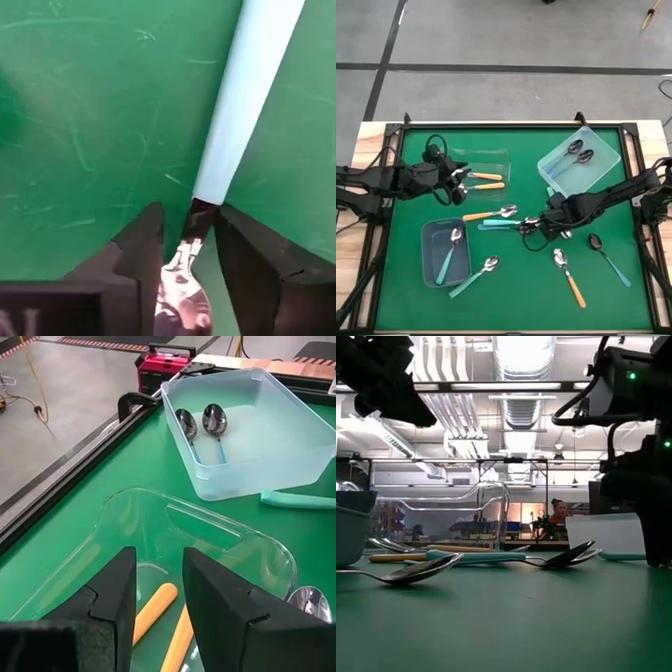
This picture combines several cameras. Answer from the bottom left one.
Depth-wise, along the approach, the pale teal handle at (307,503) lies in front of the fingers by 0.258 metres.
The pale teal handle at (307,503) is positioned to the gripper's right.
